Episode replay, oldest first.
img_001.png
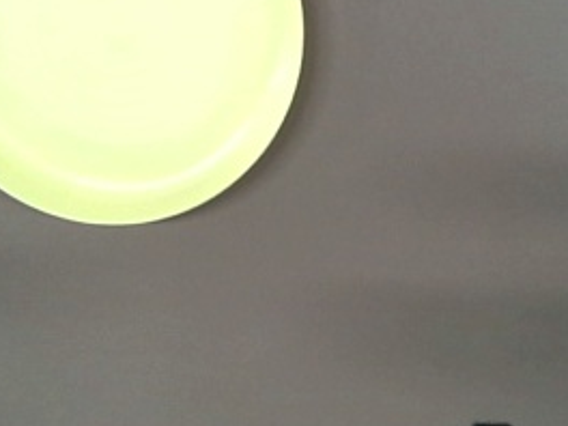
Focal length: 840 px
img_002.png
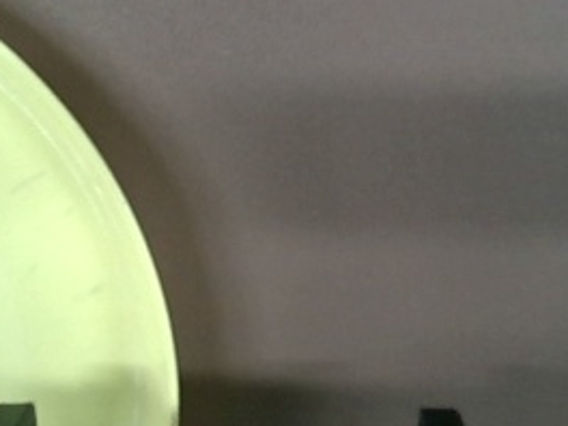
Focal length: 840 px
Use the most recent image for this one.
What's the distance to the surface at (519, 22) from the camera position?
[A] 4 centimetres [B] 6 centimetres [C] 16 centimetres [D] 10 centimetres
C
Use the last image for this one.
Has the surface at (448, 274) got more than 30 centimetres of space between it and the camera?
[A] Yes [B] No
B
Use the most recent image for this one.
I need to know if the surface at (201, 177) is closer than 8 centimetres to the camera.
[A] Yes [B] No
B
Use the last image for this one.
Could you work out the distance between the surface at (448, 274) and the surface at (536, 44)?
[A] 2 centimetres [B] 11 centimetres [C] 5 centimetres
C
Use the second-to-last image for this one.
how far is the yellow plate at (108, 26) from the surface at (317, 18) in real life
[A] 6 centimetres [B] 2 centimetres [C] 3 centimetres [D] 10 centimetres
D
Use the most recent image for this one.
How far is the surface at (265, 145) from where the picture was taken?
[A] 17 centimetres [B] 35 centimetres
A
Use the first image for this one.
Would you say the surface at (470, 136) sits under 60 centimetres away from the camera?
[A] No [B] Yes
B
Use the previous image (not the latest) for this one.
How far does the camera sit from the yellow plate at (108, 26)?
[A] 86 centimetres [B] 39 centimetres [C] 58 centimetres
B
